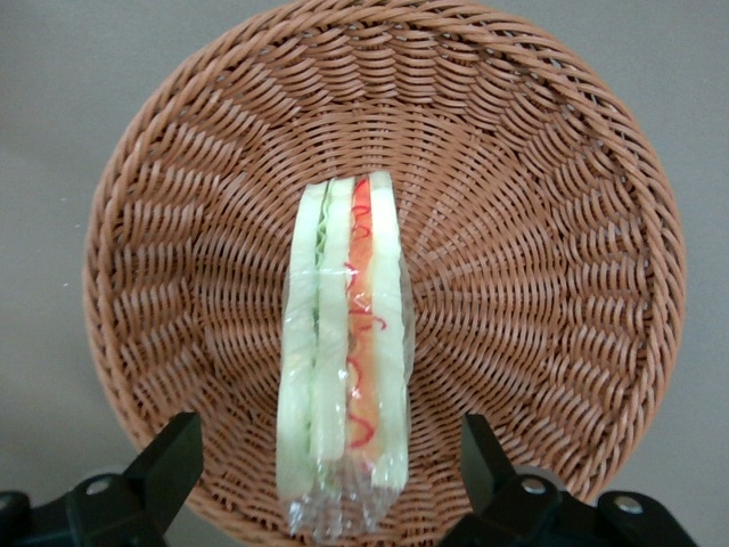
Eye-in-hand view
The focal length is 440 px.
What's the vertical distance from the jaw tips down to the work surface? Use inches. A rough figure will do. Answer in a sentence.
The tool tip's height over the work surface is 4 inches.
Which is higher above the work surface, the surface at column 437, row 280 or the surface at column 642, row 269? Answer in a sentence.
The one that's higher is the surface at column 642, row 269.
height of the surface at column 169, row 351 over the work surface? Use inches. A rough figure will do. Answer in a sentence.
The surface at column 169, row 351 is 1 inch above the work surface.
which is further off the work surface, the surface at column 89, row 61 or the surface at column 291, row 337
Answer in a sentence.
Of the surface at column 89, row 61 and the surface at column 291, row 337, the surface at column 291, row 337 is higher.
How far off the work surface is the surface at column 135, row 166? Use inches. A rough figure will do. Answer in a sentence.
Measured up from the work surface, the surface at column 135, row 166 is at 2 inches.
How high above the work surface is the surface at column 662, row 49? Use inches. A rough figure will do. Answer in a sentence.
The surface at column 662, row 49 is 0 inches above the work surface.
